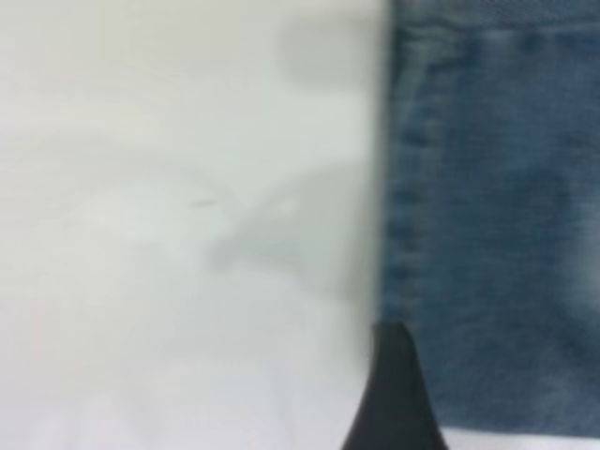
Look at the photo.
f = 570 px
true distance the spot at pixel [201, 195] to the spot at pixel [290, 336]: 9.4 centimetres.
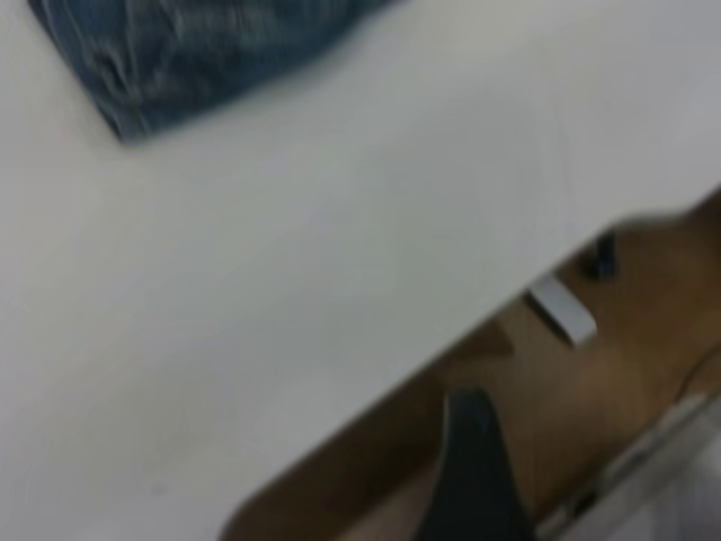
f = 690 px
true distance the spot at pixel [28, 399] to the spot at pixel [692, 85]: 53.3 centimetres.
